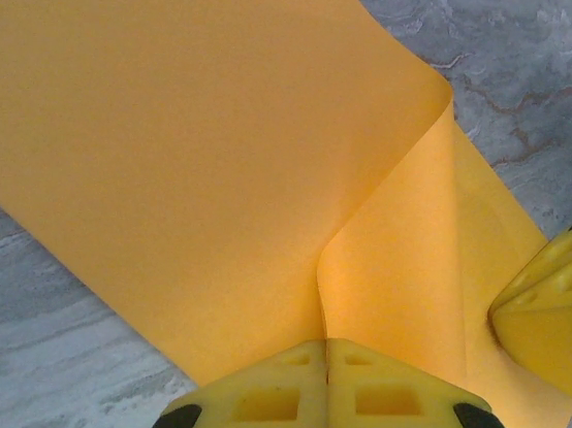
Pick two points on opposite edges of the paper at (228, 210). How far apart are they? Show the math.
True span ≈ 13.2 cm
Endpoints: (7, 210), (521, 210)
Span in the image = 521 - 7 = 514 px
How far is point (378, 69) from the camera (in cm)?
11.2
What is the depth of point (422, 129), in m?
0.115
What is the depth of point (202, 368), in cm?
8.6
